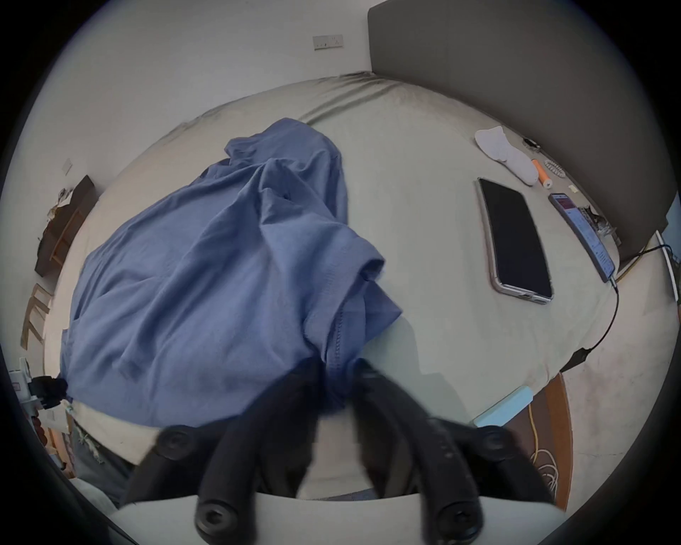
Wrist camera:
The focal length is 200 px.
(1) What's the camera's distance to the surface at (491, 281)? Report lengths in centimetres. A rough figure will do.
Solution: 14
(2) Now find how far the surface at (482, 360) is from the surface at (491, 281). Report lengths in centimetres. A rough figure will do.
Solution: 7
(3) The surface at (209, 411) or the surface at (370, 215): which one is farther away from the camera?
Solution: surface at (370, 215)
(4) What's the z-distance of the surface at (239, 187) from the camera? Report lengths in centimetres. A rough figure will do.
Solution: 22
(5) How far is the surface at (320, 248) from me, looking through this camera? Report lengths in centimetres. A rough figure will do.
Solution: 14
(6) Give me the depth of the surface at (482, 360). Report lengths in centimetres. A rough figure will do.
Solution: 11
